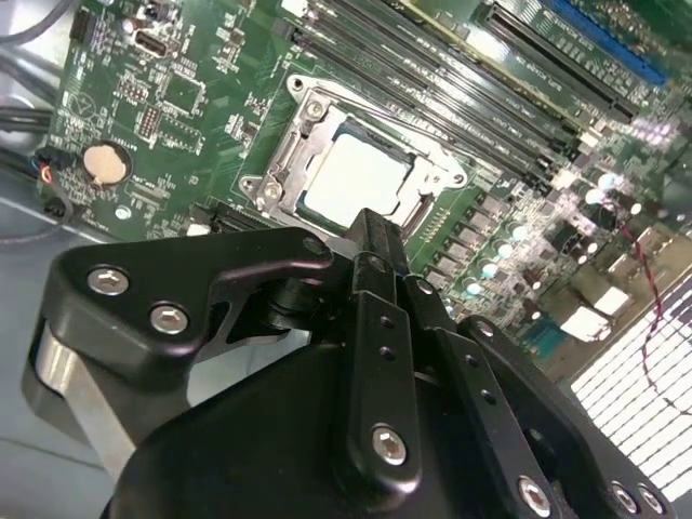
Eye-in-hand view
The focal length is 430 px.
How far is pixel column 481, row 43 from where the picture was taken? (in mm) It's about 197 millimeters away.
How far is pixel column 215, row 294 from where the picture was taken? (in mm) It's about 85 millimeters away.
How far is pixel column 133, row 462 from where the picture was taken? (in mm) It's about 54 millimeters away.
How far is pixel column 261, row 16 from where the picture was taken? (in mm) It's about 190 millimeters away.
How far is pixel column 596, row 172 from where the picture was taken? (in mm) It's about 227 millimeters away.
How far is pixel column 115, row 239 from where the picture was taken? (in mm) It's about 239 millimeters away.
